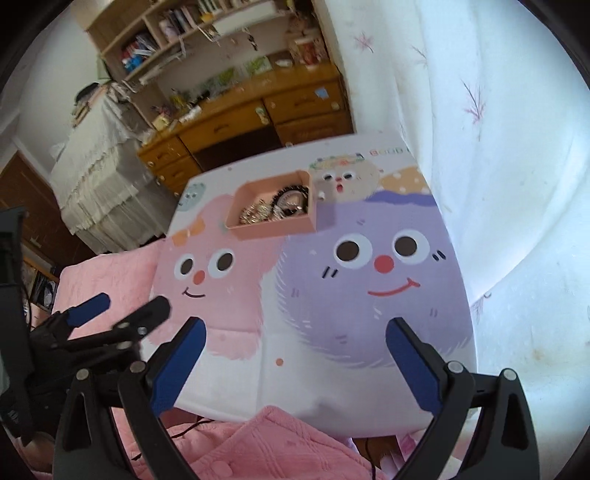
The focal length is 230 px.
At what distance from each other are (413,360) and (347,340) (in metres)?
0.250

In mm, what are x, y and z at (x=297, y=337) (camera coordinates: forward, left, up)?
(337, -2, -130)

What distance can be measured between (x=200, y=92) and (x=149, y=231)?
1.138m

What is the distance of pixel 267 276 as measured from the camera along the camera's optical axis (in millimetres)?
409

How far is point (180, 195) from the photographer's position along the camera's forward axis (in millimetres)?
1356

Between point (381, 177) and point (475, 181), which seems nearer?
point (475, 181)

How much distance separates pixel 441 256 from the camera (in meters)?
0.323

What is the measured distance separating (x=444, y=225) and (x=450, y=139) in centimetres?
17.2

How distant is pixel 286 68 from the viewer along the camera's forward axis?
0.955 metres

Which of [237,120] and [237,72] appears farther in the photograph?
[237,72]

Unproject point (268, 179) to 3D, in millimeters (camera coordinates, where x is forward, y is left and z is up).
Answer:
(479, 62, 166)

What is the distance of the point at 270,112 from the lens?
87.0 cm

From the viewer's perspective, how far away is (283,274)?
0.399 metres

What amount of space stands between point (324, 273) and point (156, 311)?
0.932ft

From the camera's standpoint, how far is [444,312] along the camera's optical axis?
28.1 centimetres

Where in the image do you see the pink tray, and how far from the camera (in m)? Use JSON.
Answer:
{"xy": [275, 231], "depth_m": 0.430}

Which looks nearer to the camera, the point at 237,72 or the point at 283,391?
the point at 283,391

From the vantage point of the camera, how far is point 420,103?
294mm

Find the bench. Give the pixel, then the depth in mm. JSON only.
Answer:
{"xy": [295, 388], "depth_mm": 297}
